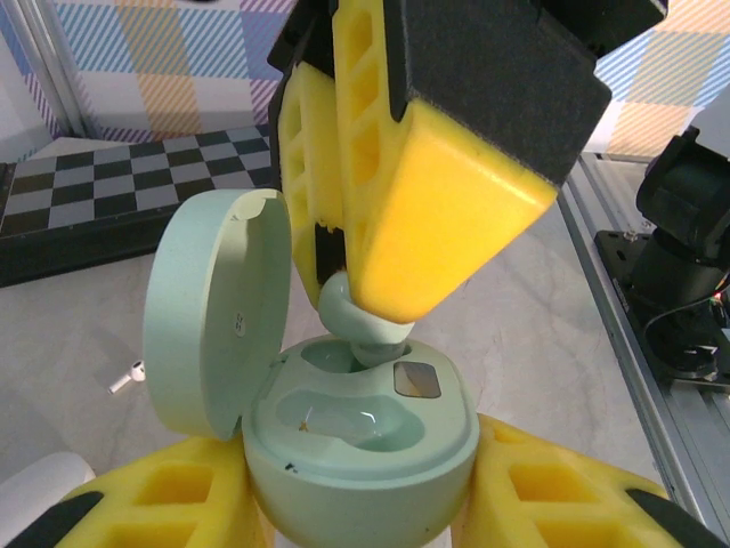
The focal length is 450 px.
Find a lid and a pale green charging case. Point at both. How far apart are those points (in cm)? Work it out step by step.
Lid: pixel (217, 305), depth ≈ 7.1 cm
Pale green charging case: pixel (361, 453), depth ≈ 6.1 cm
Gap across the image ≈ 3.0 cm
Depth gap = 7.1 - 6.1 = 1.0 cm
Distance = √(gap across the image² + depth gap²) = √(3.0² + 1.0²) = 3.2 cm
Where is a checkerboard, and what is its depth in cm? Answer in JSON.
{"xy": [99, 206], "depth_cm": 44.7}
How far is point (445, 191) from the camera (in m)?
0.076
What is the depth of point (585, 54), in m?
0.096
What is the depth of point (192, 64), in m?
0.646
